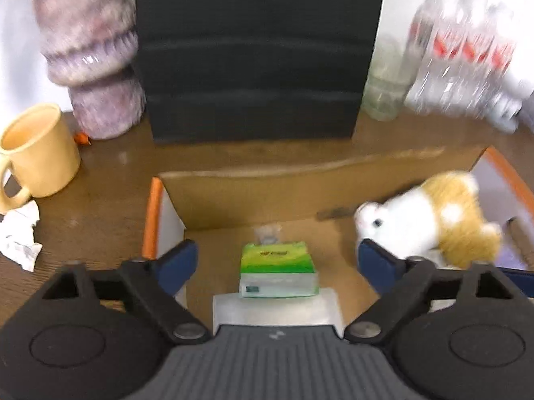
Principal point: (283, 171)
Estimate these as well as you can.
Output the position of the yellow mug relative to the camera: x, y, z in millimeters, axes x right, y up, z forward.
(-255, 25, 241)
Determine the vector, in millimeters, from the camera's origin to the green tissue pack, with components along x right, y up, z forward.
(0, -62, 180)
